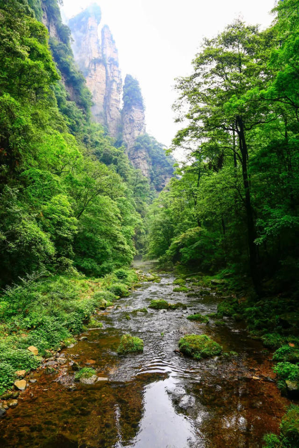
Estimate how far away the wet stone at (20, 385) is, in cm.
426.2
